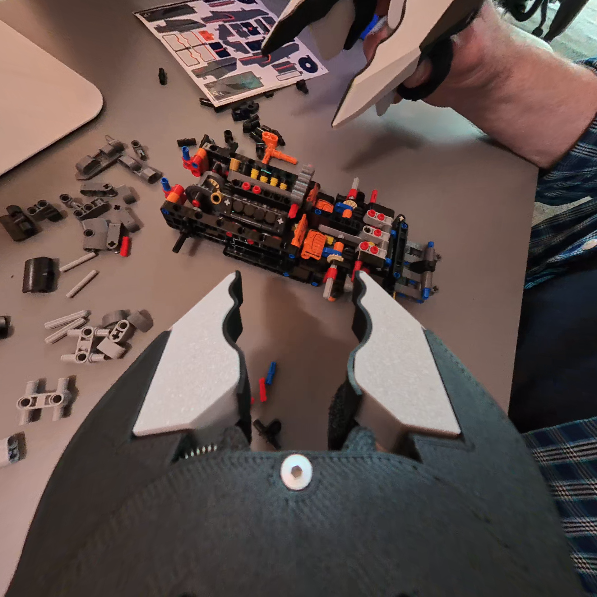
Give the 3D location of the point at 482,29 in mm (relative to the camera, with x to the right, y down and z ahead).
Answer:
(149, -218, 202)

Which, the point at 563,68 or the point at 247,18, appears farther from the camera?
the point at 247,18

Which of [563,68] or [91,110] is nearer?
[91,110]

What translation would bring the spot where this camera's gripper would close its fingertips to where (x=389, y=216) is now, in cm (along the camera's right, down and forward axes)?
(7.3, -5.0, 4.9)

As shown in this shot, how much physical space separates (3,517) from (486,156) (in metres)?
0.50

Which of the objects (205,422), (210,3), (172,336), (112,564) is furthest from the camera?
(210,3)

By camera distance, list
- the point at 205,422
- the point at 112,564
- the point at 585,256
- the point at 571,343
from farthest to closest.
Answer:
the point at 585,256, the point at 571,343, the point at 205,422, the point at 112,564

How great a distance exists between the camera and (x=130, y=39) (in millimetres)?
256

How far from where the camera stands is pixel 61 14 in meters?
0.25

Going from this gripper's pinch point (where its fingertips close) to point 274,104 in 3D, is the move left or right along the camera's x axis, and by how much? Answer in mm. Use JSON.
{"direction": "left", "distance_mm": 25}

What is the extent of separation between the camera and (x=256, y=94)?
0.26 meters

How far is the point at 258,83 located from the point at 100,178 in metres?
0.18

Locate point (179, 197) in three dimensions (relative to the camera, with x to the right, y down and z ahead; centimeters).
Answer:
(-8.9, -7.5, 18.6)

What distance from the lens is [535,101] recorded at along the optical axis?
25.3 cm

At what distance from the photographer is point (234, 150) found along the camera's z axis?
8.78 inches

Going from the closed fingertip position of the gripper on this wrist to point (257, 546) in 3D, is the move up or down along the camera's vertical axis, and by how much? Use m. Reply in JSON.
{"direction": "down", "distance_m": 0.056}

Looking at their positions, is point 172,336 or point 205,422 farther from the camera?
point 172,336

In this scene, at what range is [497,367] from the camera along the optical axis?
212 mm

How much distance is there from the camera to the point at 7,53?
0.22 metres

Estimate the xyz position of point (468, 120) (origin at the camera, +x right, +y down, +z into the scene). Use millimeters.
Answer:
(208, -218, 307)

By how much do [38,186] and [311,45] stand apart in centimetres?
32.5

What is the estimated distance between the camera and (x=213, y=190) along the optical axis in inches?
7.86

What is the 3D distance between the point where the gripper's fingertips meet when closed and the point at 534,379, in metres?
0.22

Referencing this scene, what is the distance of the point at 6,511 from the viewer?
137mm

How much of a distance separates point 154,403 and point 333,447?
0.14 metres

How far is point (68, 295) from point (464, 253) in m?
0.33

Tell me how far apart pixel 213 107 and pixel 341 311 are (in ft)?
0.77
